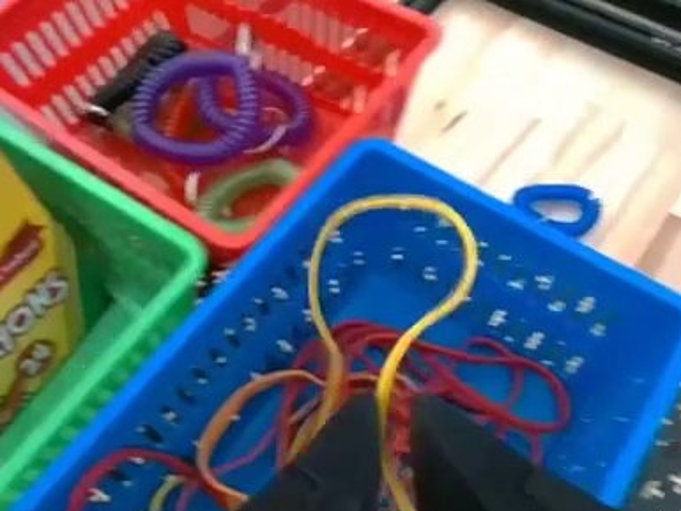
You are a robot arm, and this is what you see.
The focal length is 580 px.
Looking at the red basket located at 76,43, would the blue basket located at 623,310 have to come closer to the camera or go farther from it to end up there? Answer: farther
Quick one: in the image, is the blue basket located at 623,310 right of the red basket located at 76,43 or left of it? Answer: right
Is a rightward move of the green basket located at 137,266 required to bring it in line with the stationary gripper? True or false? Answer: true
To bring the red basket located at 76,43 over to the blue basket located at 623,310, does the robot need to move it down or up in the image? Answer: down
